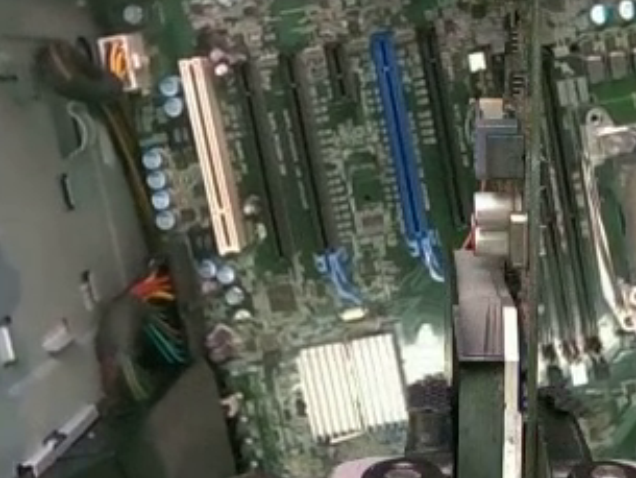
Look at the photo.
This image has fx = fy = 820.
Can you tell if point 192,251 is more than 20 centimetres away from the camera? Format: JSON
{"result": true}

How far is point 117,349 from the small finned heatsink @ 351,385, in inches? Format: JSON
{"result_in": 4.3}

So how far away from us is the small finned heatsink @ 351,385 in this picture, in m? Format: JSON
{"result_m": 0.383}

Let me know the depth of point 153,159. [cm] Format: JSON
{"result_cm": 37.6}

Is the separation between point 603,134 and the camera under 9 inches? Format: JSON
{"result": false}

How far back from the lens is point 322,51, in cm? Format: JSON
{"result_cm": 35.9}

